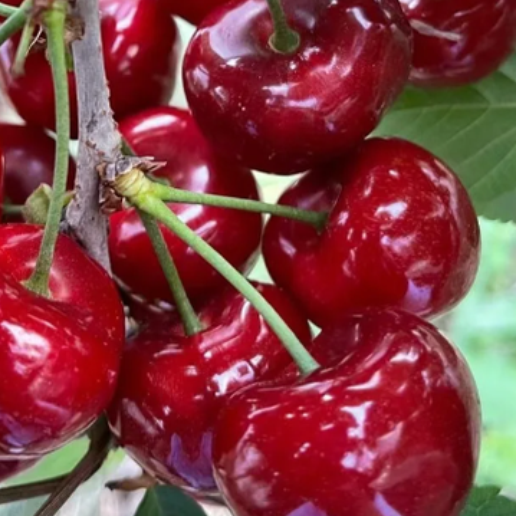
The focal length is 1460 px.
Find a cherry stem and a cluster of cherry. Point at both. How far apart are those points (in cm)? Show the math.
Cherry stem: pixel (62, 144), depth ≈ 14.7 cm
Cluster of cherry: pixel (183, 214), depth ≈ 17.1 cm
Difference in the image plane ≈ 1.5 cm
Depth difference = 17.1 − 14.7 = 2.4 cm
Straight-line distance = √(difference in the image plane² + depth difference²) = √(1.5² + 2.4²) = 2.8 cm
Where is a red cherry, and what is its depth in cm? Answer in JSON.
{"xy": [354, 449], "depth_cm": 14.4}
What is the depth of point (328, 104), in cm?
16.1
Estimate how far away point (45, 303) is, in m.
0.148
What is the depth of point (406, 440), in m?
0.145
